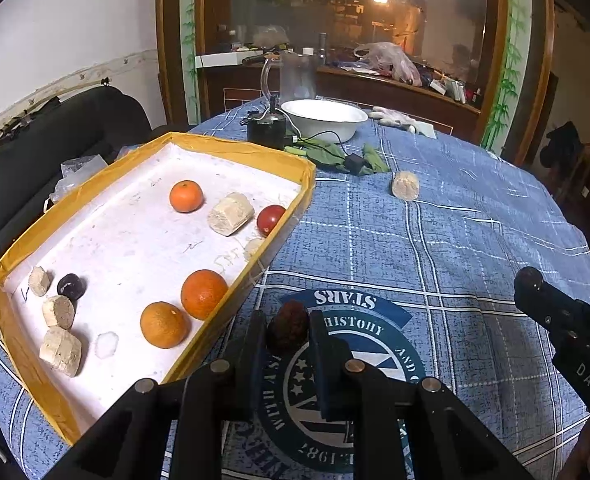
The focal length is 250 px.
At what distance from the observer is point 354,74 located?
753mm

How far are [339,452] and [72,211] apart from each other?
334 millimetres

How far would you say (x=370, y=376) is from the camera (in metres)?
0.07

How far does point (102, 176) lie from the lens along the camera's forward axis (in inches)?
9.16

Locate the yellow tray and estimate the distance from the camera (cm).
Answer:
(285, 161), 28.0 cm

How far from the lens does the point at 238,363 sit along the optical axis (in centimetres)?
8.0

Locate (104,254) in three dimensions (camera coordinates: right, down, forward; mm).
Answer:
(-185, 12, 197)

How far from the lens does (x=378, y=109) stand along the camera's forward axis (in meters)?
0.56

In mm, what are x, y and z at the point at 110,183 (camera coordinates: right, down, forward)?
(-225, -72, 247)

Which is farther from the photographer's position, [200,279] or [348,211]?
[348,211]

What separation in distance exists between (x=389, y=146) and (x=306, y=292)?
35.1 cm

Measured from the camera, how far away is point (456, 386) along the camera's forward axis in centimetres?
13.7

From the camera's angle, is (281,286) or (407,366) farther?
(281,286)

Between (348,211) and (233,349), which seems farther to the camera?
(348,211)

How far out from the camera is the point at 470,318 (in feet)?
0.59

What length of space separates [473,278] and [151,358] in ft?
0.98

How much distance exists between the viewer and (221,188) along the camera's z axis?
284 mm

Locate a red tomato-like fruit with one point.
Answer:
(270, 219)

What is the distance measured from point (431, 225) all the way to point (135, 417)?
1.007ft
